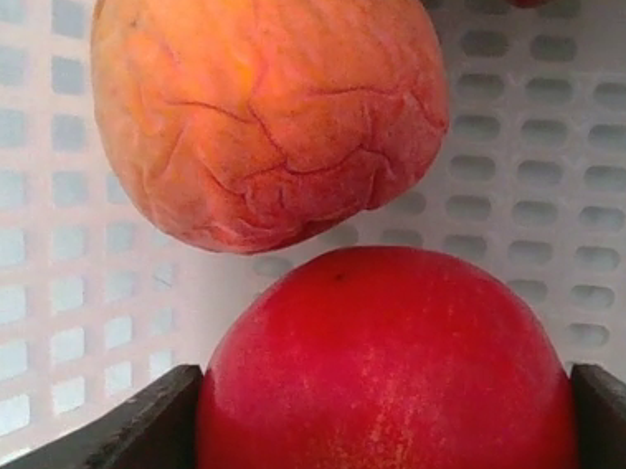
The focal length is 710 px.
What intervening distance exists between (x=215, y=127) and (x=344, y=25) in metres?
0.026

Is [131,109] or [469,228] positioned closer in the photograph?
[131,109]

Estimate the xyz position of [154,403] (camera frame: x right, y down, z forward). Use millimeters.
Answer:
(-25, 27, 116)

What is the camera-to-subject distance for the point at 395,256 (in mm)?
126

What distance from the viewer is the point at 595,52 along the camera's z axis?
0.526 feet

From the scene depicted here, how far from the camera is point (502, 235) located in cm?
16.9

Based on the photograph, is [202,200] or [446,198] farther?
[446,198]

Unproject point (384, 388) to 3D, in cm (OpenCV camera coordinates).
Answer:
(1.1, 2.3, 10.3)

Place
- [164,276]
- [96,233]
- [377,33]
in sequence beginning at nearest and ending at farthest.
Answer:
1. [377,33]
2. [96,233]
3. [164,276]

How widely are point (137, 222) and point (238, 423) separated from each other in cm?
6.8

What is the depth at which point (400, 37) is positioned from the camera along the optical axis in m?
0.123

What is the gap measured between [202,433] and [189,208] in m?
0.038

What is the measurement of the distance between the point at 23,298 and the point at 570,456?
0.336 ft

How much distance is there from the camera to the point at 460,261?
0.426 feet

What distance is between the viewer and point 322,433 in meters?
0.102

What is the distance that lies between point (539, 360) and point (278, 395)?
1.74 inches

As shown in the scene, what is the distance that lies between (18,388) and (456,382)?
85 millimetres

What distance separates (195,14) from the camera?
0.114 metres

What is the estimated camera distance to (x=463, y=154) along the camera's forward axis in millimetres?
169

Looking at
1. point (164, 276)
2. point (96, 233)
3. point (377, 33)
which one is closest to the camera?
point (377, 33)

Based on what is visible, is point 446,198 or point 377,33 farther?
point 446,198

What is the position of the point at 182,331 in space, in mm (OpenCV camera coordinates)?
(-33, 25, 188)

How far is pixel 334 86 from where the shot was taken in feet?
0.377
